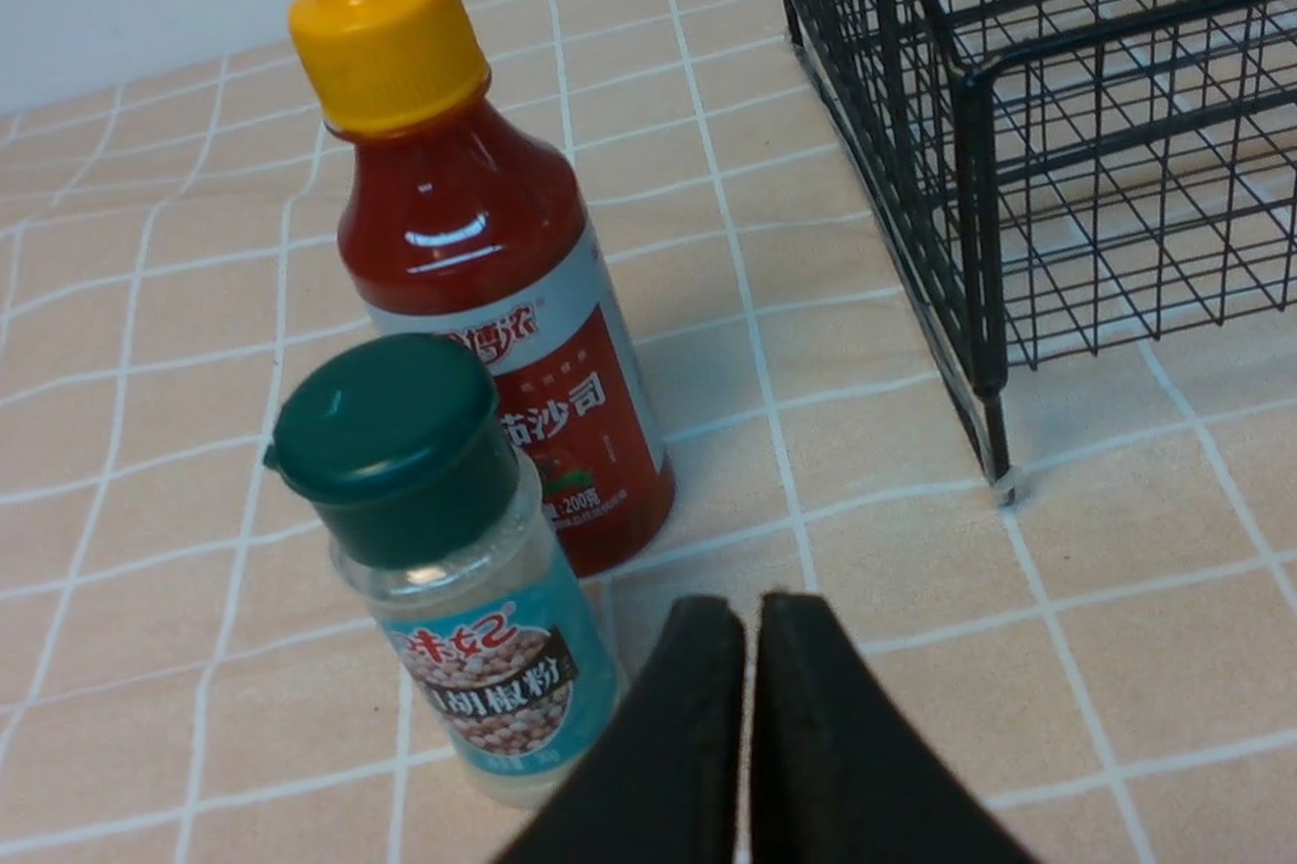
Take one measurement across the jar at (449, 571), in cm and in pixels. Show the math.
Real size: about 3.3 cm
Edges: (375, 621), (542, 510)
Apparent size = sqrt((542 - 375)^2 + (621 - 510)^2) = 201 px
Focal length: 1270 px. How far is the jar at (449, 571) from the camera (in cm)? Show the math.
Distance = focal length * real size / apparent size = 1270 * 3.3 / 201 = 20.9 cm
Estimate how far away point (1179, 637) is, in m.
0.258
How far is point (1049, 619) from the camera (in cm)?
26.6
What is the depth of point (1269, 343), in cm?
31.0
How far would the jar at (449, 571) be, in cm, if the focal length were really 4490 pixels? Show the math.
Distance = focal length * real size / apparent size = 4490 * 3.3 / 201 = 73.7 cm
